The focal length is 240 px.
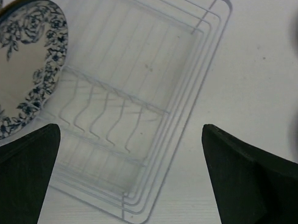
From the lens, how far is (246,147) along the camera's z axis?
0.103 metres

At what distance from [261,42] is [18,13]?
49.0 centimetres

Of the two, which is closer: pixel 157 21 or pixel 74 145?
pixel 74 145

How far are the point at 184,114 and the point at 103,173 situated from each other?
19.6cm

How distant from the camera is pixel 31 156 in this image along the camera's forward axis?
0.111m

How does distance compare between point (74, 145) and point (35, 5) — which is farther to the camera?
point (74, 145)

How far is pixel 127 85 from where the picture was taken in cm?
47.8

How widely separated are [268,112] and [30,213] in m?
0.511

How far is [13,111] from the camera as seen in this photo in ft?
1.206

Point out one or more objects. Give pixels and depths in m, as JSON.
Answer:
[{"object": "rack", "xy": [150, 92], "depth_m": 0.482}]

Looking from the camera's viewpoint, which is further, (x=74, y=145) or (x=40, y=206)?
(x=74, y=145)

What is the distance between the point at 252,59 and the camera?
1.730ft

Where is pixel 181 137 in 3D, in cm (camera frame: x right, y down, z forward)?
(6.5, 5.0, 47.9)

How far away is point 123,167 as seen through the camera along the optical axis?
45.4 centimetres

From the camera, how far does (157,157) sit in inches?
18.38

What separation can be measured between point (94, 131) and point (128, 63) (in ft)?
0.500

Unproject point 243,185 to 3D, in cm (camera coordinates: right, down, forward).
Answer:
(3.7, 2.8, 9.4)

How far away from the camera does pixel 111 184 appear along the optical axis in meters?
0.447
